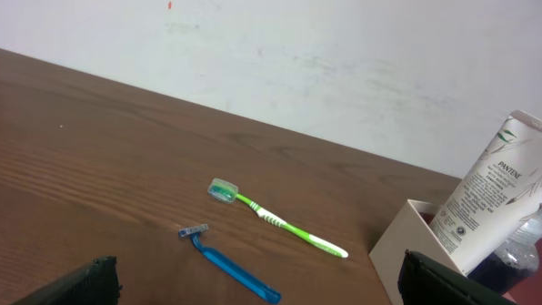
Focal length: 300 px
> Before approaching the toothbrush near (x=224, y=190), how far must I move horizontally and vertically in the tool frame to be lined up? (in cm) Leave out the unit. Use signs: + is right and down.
-3.6, 12.3
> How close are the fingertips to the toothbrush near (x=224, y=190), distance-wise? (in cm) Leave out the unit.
28.2
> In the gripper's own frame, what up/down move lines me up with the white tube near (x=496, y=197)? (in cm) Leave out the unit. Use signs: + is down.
5.5
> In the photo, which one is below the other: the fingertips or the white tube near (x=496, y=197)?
the fingertips
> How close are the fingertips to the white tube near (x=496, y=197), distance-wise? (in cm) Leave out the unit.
24.3
